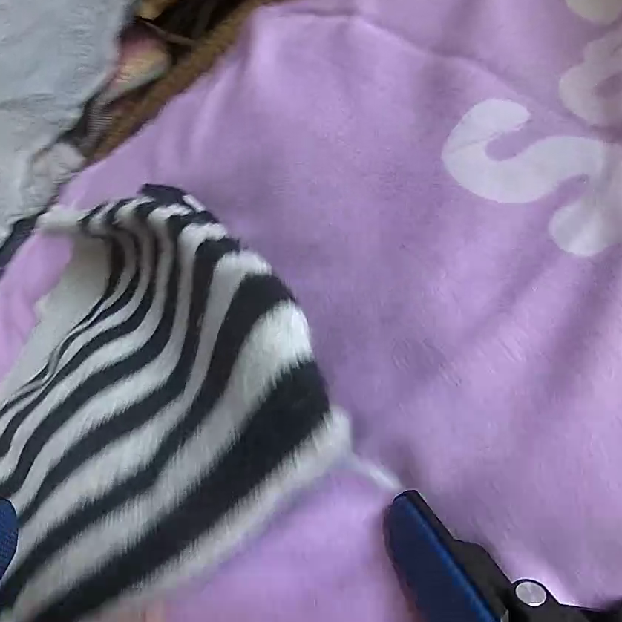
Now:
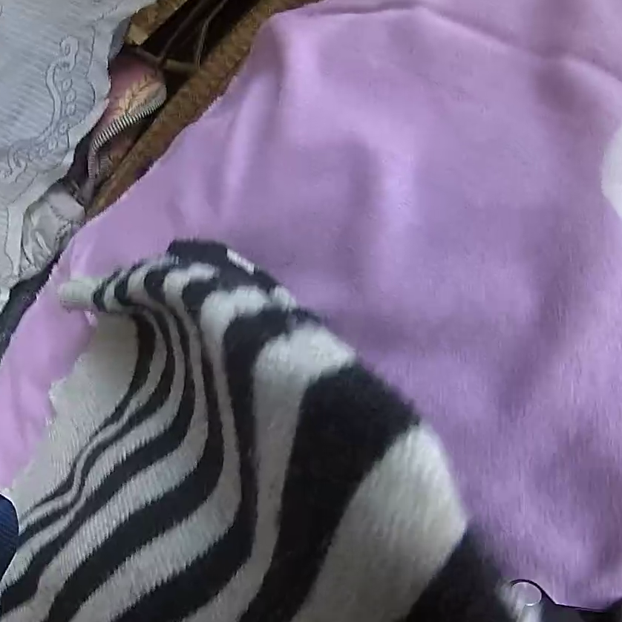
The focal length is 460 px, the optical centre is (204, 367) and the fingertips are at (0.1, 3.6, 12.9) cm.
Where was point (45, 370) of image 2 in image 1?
[35, 287]
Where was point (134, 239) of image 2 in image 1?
[120, 183]
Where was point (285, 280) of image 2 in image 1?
[222, 217]
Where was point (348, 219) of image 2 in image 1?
[274, 172]
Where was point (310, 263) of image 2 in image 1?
[242, 205]
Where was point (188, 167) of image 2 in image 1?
[168, 129]
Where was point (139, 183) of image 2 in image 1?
[132, 141]
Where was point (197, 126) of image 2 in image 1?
[182, 97]
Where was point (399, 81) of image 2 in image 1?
[325, 70]
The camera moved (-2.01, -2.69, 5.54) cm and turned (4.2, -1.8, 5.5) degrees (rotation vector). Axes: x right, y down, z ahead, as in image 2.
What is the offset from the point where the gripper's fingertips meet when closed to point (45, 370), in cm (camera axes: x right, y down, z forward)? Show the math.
Match in image 1: (35, 287)
Lens distortion: too large to triangulate
Estimated depth ≈ 30.5 cm
Right of the camera ≈ -11.0 cm
Down from the camera ≈ 0.2 cm
From the fingertips = (right, down, depth) − fingertips = (-11.0, 0.2, 30.5) − (0.1, 3.6, 12.9) = (-11.1, -3.4, 17.6) cm
Between the fingers? no
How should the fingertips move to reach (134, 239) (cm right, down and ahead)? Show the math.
Match in image 1: (120, 183)
Lens distortion: too large to triangulate
Estimated depth ≈ 25.2 cm
Right of the camera ≈ -4.0 cm
Down from the camera ≈ -7.3 cm
From the fingertips = (right, down, depth) − fingertips = (-4.0, -7.3, 25.2) − (0.1, 3.6, 12.9) = (-4.1, -10.9, 12.3) cm
Between the fingers? no
